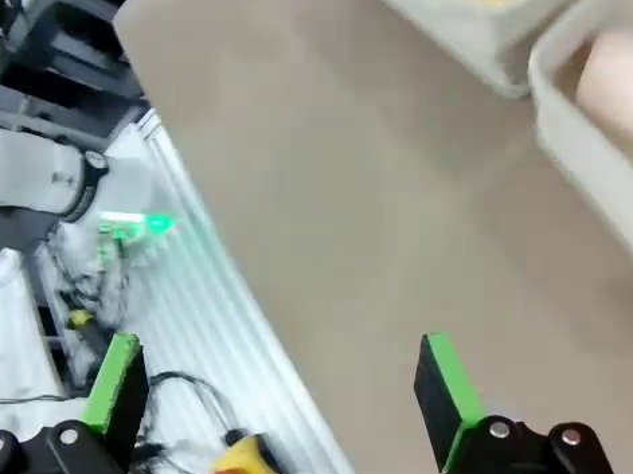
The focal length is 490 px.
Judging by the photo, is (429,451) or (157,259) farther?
(157,259)

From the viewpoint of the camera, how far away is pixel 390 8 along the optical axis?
18.66 inches

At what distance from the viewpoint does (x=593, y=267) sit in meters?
0.352

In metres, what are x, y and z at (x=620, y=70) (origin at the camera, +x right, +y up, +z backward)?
(0.214, 0.114, -0.282)

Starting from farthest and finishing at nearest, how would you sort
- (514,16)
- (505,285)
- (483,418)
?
1. (505,285)
2. (514,16)
3. (483,418)

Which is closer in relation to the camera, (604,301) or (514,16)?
(514,16)

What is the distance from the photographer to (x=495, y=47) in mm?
325

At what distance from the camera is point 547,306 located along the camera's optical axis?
14.42 inches

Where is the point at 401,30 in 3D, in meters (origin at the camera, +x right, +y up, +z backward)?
(0.088, 0.210, -0.464)

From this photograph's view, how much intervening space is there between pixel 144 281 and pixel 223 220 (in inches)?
13.23

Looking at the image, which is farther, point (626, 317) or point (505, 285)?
point (505, 285)

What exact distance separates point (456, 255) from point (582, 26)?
21.6cm

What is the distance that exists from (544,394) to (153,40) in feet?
2.189

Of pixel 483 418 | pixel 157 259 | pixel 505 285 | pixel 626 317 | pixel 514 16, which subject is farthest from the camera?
pixel 157 259

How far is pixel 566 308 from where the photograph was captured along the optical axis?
35.9 cm

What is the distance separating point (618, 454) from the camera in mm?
315

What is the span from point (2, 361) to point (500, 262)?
43.07 inches

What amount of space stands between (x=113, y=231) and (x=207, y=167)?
0.986 ft

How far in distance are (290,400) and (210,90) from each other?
0.419 meters

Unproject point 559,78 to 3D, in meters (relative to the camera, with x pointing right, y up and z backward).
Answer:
(0.177, 0.113, -0.310)

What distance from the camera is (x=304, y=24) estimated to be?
1.718 ft

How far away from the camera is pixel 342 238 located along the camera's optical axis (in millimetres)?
468

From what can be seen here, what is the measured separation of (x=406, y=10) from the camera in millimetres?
453
